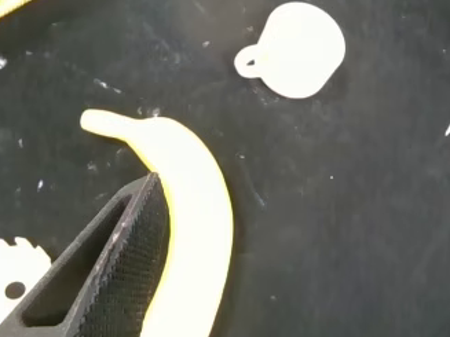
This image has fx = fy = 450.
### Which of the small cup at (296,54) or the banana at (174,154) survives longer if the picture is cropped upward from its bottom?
the small cup

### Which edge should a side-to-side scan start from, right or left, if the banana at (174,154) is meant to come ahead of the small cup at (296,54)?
left

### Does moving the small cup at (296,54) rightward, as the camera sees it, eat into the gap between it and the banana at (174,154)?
no

